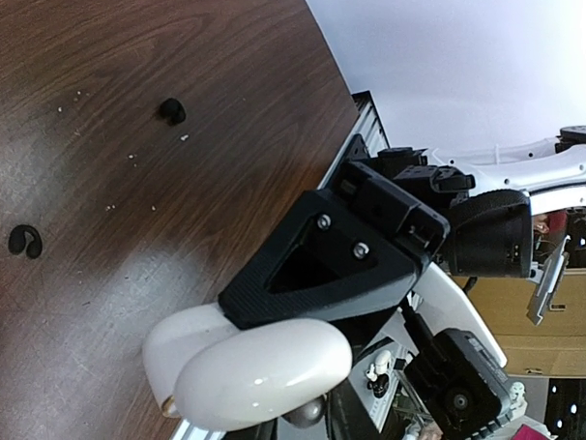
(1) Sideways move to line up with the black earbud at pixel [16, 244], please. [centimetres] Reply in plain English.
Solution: Compared with the fingertips, the black earbud at pixel [16, 244] sits off to the side by 20.2 centimeters to the left.
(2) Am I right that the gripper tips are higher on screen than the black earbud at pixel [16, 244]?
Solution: No.
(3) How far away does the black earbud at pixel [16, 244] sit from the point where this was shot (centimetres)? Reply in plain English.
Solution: The black earbud at pixel [16, 244] sits 17.1 centimeters from the camera.
